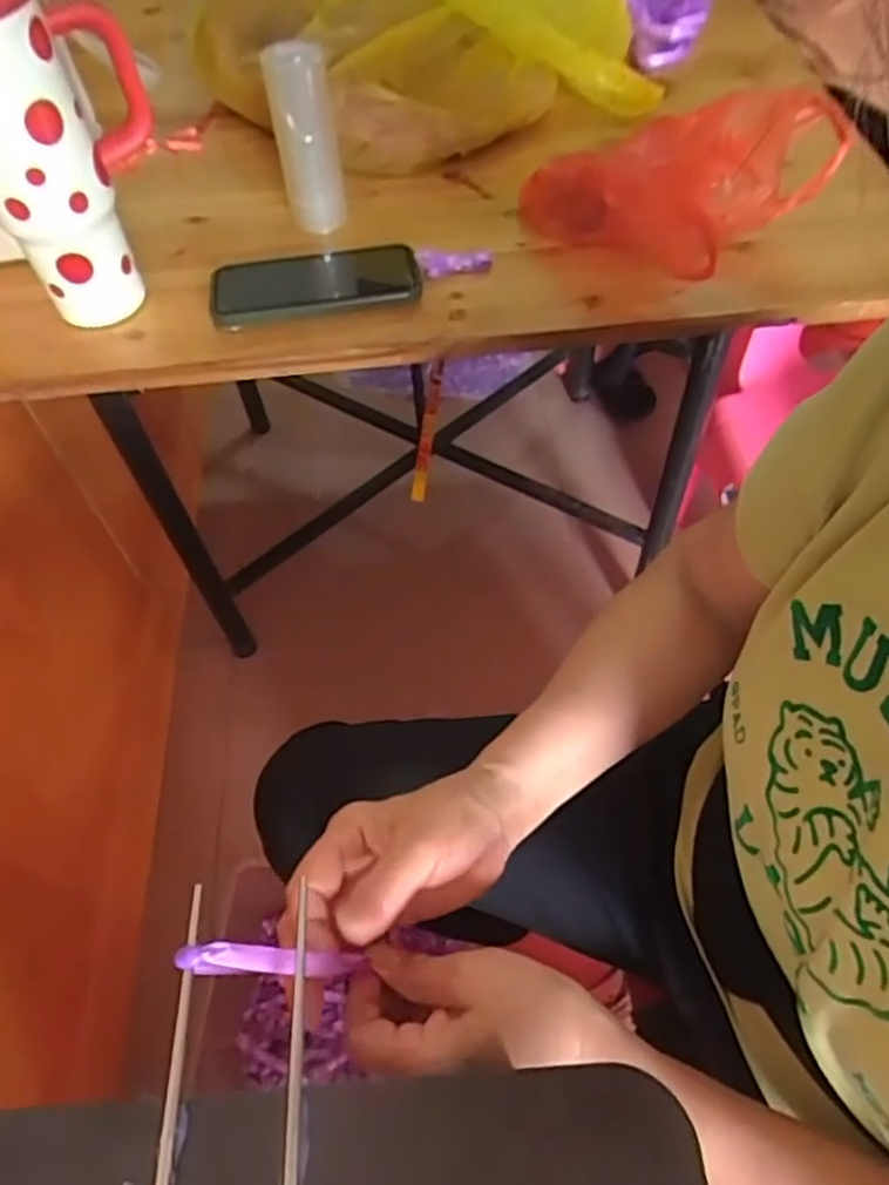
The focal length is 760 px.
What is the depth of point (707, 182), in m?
0.559
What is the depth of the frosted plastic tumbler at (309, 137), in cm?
61.1
